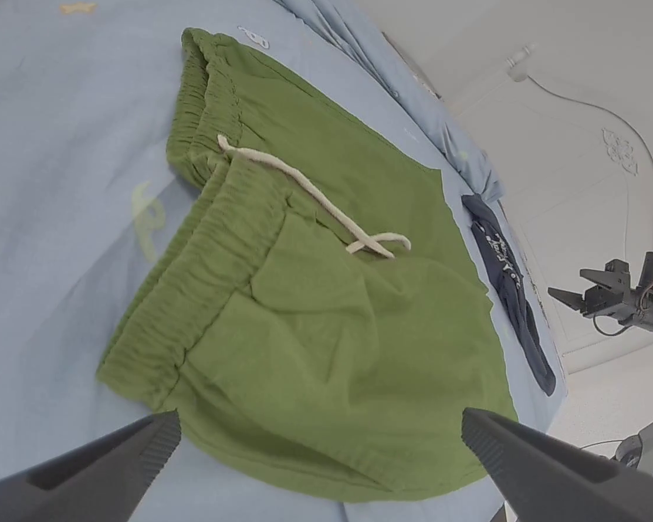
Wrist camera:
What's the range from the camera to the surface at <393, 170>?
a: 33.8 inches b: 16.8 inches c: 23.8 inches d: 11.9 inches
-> b
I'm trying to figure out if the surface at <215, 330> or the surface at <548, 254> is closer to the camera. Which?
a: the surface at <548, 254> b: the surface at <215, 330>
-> b
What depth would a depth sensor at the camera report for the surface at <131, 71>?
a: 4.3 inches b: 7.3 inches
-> b
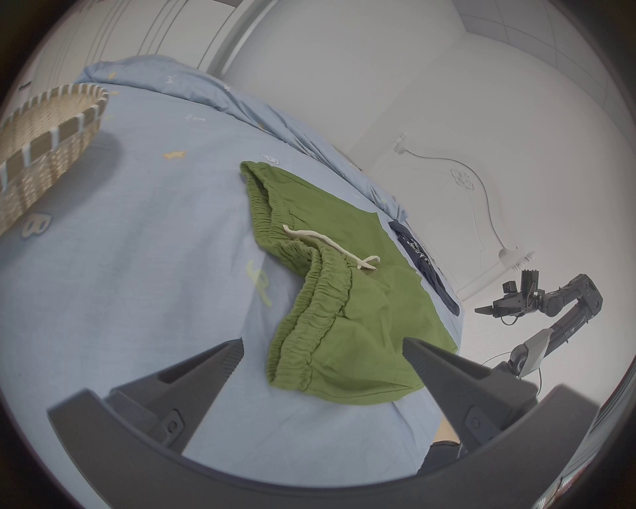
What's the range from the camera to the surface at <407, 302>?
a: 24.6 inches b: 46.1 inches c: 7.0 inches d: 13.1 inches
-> d
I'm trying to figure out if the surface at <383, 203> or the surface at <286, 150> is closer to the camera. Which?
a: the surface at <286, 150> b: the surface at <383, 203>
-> a
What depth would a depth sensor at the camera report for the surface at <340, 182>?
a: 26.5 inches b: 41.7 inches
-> a
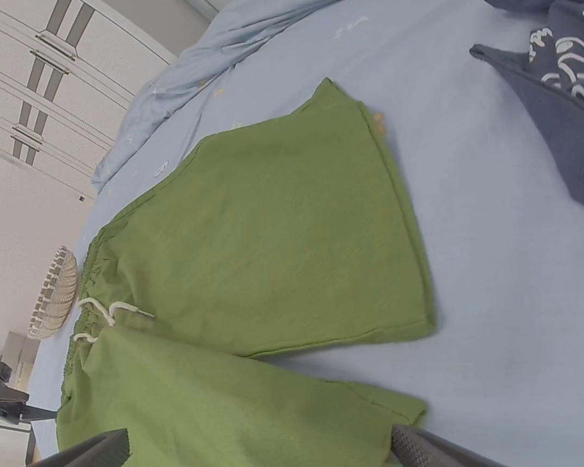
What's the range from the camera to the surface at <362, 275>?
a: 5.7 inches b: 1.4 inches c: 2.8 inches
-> a
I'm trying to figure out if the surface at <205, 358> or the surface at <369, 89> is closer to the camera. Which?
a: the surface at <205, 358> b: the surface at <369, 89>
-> a
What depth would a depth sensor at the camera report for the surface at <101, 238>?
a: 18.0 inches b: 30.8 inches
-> a
